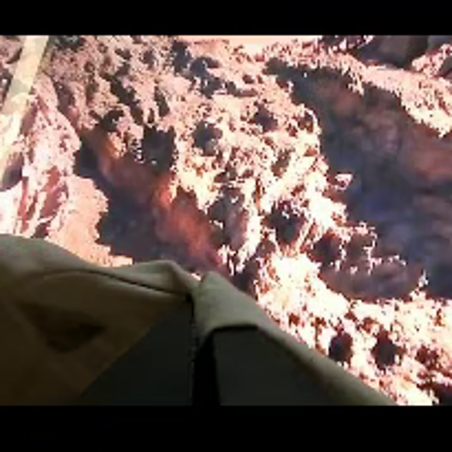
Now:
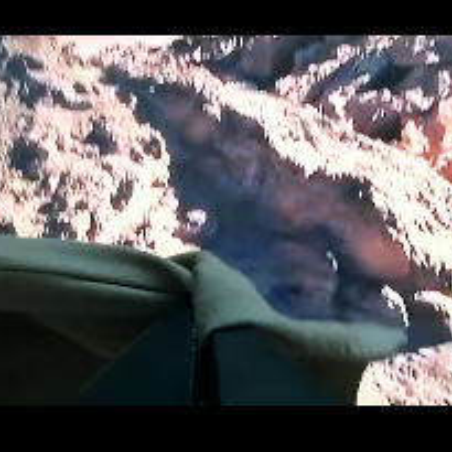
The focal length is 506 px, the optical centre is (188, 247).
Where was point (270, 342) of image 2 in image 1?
on the gripper
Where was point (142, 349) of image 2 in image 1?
on the gripper
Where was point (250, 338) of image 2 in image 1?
on the gripper
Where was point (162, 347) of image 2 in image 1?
on the gripper
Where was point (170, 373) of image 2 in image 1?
on the gripper
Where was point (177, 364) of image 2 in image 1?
on the gripper
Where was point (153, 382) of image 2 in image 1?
on the gripper
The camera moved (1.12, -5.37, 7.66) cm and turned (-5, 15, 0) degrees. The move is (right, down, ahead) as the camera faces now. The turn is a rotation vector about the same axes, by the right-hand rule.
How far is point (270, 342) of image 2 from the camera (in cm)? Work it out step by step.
In image 1: it moves with the camera, so can't triangulate
Depth ≈ 12.9 cm
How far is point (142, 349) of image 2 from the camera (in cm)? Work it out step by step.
In image 1: it moves with the camera, so can't triangulate
Depth ≈ 12.1 cm
